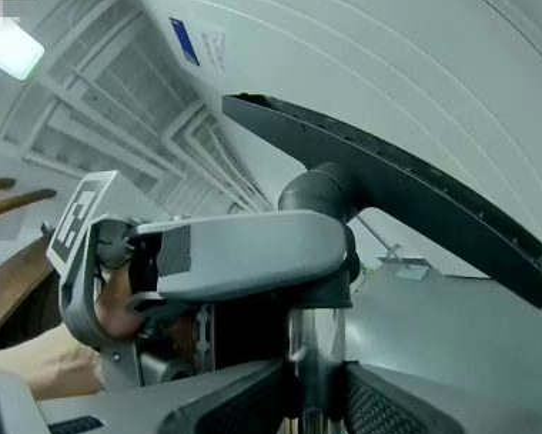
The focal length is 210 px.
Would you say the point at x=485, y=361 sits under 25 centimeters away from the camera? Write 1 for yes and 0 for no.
0
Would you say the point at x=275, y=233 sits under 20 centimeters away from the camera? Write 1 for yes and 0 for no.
1
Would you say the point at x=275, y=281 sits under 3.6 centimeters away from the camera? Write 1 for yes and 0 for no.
0
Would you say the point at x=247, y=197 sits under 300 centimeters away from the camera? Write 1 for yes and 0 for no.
0
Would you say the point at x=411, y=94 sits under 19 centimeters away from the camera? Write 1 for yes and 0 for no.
0
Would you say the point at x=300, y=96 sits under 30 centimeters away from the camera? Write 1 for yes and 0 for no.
0
